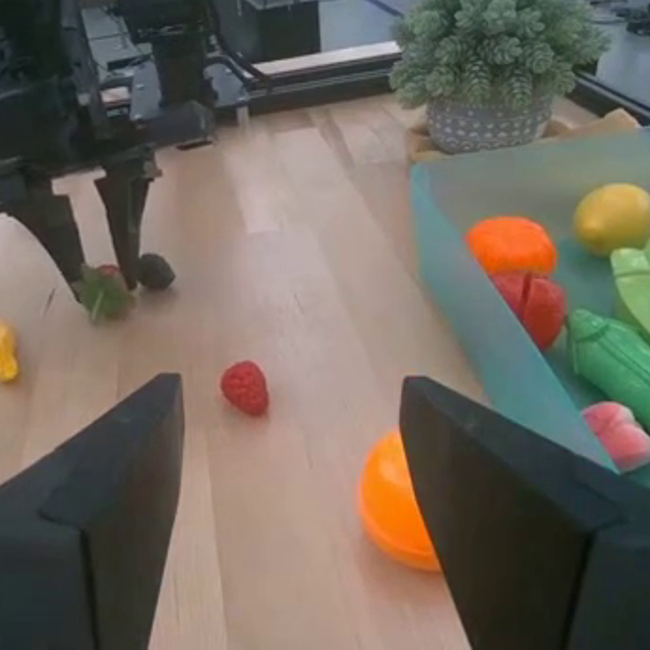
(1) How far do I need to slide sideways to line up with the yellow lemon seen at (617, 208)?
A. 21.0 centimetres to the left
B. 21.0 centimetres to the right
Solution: B
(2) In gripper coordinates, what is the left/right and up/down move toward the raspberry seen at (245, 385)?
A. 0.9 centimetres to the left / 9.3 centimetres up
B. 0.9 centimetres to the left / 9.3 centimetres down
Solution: B
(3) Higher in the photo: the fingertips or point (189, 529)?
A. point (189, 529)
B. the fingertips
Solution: B
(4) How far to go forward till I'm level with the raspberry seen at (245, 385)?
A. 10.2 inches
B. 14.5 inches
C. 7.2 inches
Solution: C
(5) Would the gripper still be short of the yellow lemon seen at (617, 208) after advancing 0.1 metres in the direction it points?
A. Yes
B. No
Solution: A
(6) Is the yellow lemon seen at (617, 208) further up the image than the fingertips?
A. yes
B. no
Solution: A
